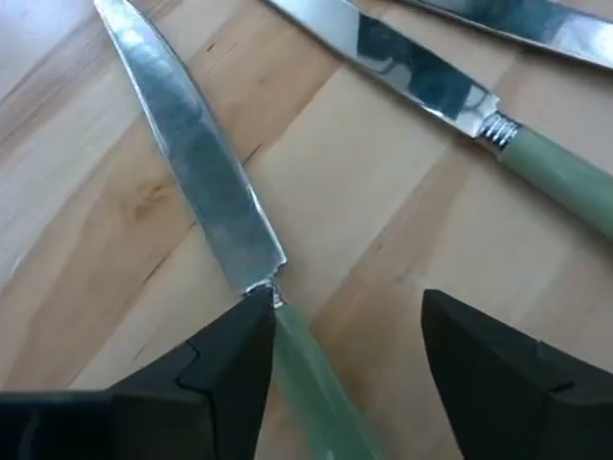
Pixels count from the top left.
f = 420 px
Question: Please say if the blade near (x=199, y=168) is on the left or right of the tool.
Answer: Left!

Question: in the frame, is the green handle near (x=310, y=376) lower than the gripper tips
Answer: Yes.

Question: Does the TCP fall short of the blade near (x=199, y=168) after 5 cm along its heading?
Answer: no

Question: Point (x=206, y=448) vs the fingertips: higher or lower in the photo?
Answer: Point (x=206, y=448) is lower in the photo.

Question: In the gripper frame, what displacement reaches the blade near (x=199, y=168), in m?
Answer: It's 0.044 m to the left, 0.031 m up and 0.028 m forward.

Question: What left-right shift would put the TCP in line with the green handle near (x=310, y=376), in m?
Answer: It comes to 0.010 m to the left.

